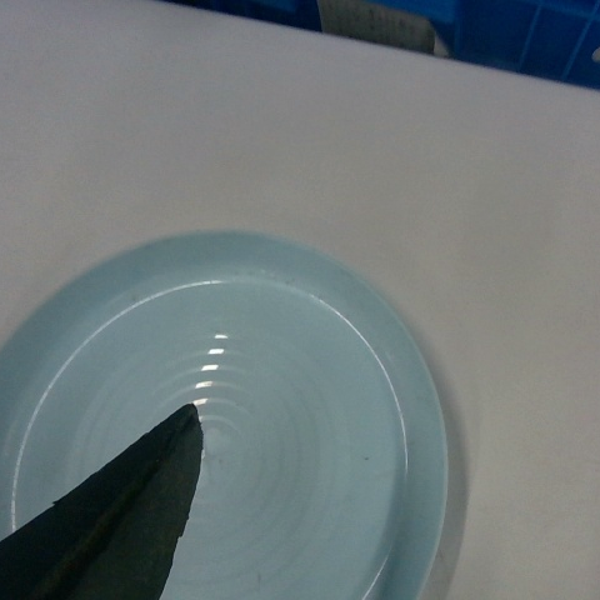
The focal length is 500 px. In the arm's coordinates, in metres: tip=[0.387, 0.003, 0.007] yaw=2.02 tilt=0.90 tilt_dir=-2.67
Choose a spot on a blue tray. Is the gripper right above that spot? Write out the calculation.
Blue tray: pixel (224, 426)
Where the gripper would land: (394, 463)
Error right in the image ≈ -0.067 m
Error up in the image ≈ 0.013 m
Image right, in the arm's axes = (cos(yaw), sin(yaw)) = (cos(2.02), sin(2.02)) = (-0.434, 0.901)
Image up, in the arm's axes = (-sin(yaw), cos(yaw)) = (-0.901, -0.434)
Move = error right × image right + error up × image up = -0.067 × (-0.434, 0.901) + 0.013 × (-0.901, -0.434) = (0.017, -0.066) m
Target = tip + move = (0.387, 0.003) + (0.017, -0.066) = (0.404, -0.063) m
Distance to move = √(0.017² + (-0.066)²) = 0.068 m
Lined up (within 0.02 m)? 0.068 ≥ 0.02, so no
